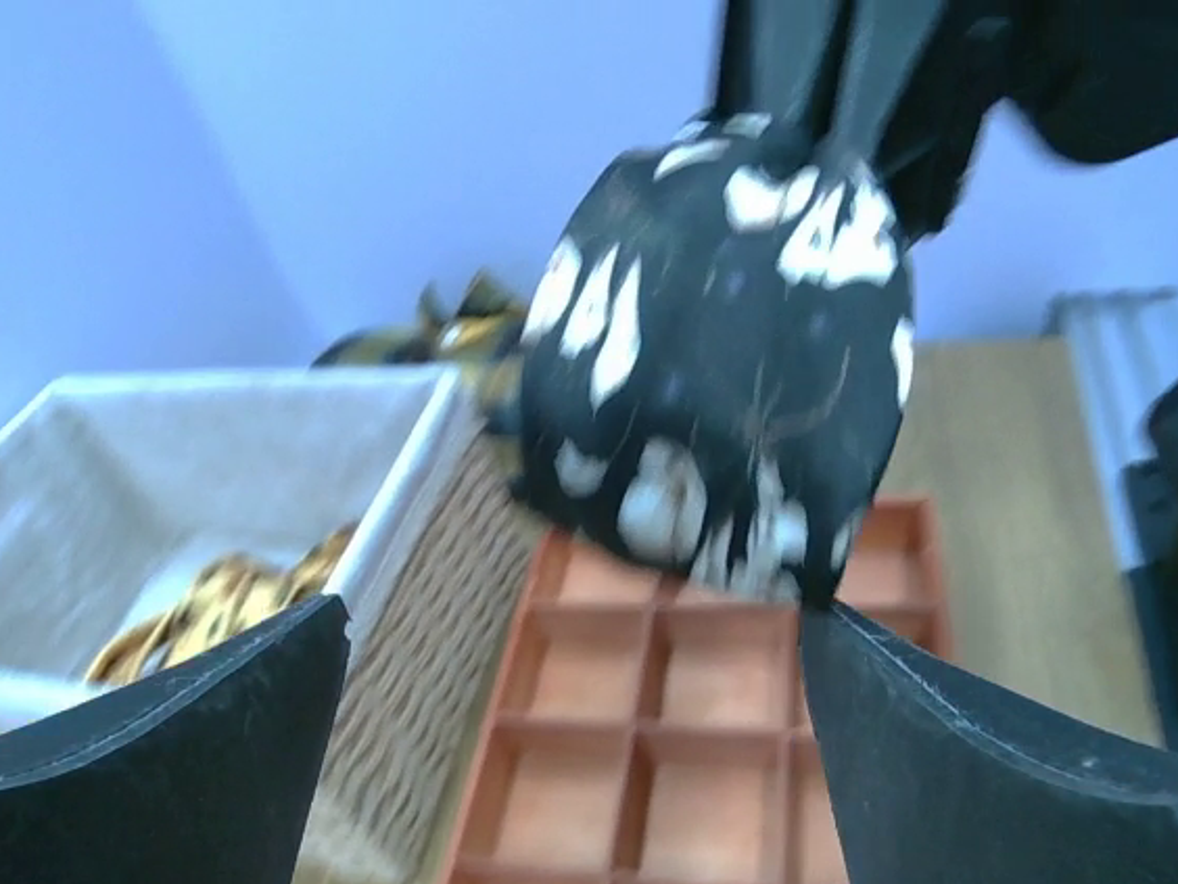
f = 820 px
the coiled black flower-dotted fabric necktie range from camera ... 0.121 m.
the coiled black flower-dotted fabric necktie measured width ... 0.060 m.
depth of the orange divided tray ... 0.463 m.
